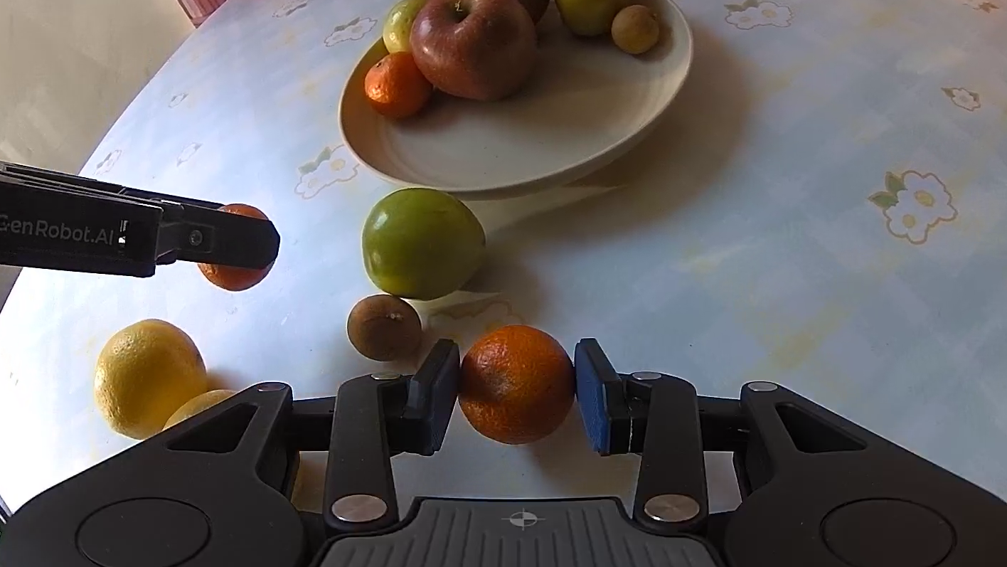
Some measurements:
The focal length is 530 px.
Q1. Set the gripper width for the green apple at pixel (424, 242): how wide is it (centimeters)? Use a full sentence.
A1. In reality, the green apple at pixel (424, 242) is 4.8 centimeters wide.

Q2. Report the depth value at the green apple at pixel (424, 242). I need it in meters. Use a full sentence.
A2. The green apple at pixel (424, 242) has a depth from the camera of 0.198 meters.

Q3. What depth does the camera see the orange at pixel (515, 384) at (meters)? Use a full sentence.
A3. From the viewpoint of this photo, the orange at pixel (515, 384) is 0.133 meters away.

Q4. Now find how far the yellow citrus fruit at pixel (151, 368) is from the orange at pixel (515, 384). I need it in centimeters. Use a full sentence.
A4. In the real scene, the orange at pixel (515, 384) and the yellow citrus fruit at pixel (151, 368) are separated by 16.8 centimeters, point to point.

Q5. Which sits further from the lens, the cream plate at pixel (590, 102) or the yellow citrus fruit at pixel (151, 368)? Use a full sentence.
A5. Given the yellow citrus fruit at pixel (151, 368) and the cream plate at pixel (590, 102), the farther one from the lens is the cream plate.

